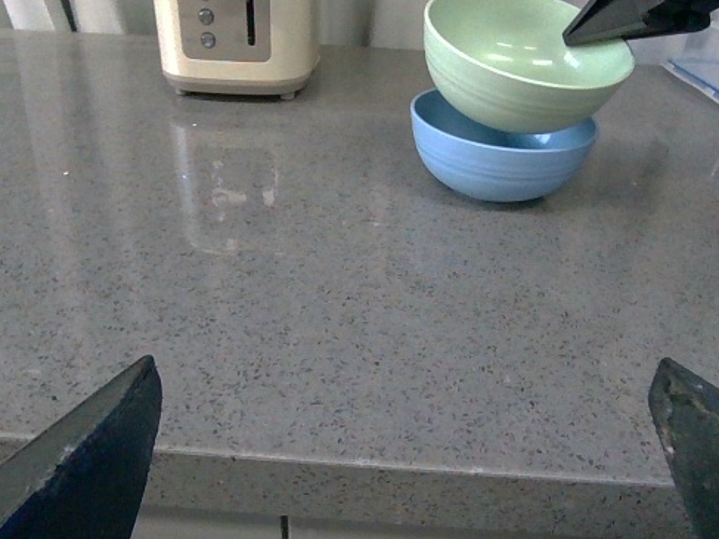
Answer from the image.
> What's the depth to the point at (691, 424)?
I'd estimate 91 millimetres.
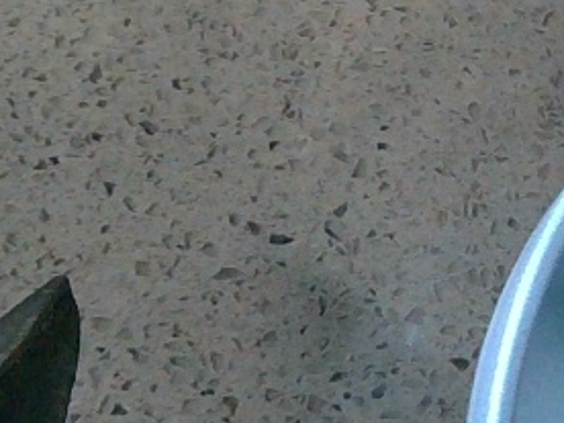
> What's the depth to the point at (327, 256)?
I'd estimate 151 millimetres.
